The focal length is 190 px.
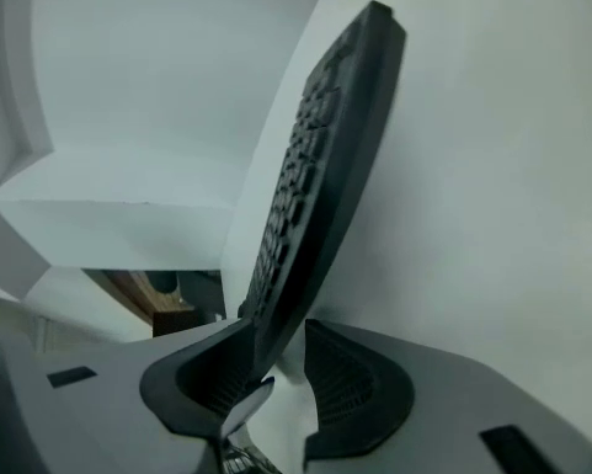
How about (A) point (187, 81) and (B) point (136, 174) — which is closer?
(A) point (187, 81)

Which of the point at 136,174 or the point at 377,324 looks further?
the point at 136,174

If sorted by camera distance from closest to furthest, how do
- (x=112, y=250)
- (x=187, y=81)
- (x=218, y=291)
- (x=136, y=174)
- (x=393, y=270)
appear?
1. (x=393, y=270)
2. (x=187, y=81)
3. (x=136, y=174)
4. (x=112, y=250)
5. (x=218, y=291)

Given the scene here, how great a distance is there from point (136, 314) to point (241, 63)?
189.2cm

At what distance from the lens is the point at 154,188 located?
0.32 metres

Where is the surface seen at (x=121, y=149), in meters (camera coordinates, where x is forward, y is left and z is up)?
(0.228, 0.309, 0.152)

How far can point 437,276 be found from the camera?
9.4 cm

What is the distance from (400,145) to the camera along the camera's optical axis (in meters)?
0.11

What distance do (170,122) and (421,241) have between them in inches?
14.38

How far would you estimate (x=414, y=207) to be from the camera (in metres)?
0.10

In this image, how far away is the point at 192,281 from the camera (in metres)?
0.80

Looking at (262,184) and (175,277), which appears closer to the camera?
(262,184)

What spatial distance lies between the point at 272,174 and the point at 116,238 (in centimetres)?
49.0

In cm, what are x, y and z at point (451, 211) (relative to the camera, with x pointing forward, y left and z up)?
(8.6, -8.6, 1.3)

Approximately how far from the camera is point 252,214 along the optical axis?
13.46 inches

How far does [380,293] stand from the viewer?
12.6 centimetres

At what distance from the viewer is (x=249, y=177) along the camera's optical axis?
36.4 cm

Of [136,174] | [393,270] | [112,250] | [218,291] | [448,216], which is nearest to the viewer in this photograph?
[448,216]

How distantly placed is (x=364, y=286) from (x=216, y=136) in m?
0.33

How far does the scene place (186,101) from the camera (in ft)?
0.72

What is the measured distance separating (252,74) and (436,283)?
1.119 ft

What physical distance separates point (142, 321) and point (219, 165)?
1975mm

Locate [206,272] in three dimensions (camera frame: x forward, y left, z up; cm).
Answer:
(75.3, 39.1, -16.0)
